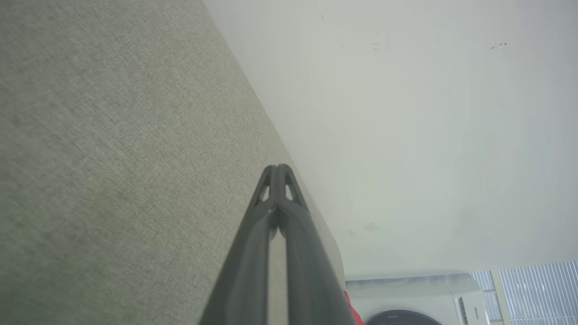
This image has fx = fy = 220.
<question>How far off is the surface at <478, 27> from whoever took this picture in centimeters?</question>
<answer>47.3</answer>
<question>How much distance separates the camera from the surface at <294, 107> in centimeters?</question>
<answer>62.9</answer>
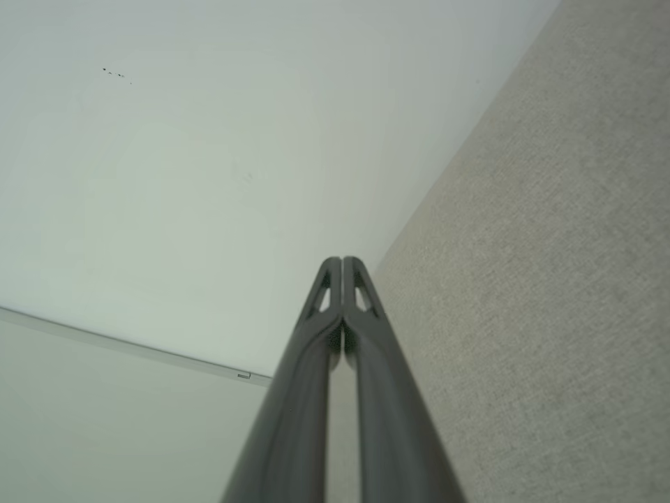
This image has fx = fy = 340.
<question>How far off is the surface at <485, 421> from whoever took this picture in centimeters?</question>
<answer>21.9</answer>
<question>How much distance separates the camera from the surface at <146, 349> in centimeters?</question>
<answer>101.2</answer>
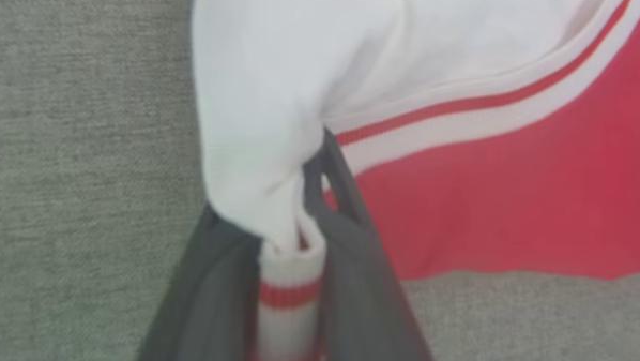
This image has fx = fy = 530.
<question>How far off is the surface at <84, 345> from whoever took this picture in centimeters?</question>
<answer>13.4</answer>
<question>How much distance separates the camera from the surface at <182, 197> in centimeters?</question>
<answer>13.7</answer>
